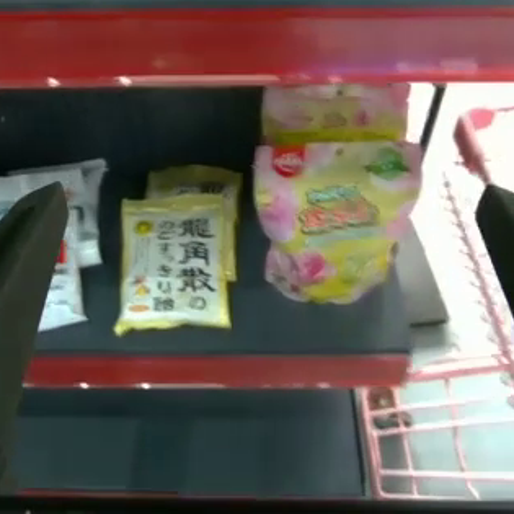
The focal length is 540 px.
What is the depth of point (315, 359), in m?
0.595
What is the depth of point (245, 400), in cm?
94.9
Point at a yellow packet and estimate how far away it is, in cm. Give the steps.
Pixel: (181, 260)
Edge pixels: (122, 266), (218, 262)
Span in pixels = √((218 - 122)² + (266 - 262)²) = 96 px
Actual span ≈ 11.6 cm
Distance from the camera = focal length × actual span / span in pixels = 540 × 11.6 / 96 = 65.2 cm
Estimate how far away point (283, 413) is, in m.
0.932
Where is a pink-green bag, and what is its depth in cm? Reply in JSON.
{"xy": [336, 194], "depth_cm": 54.3}
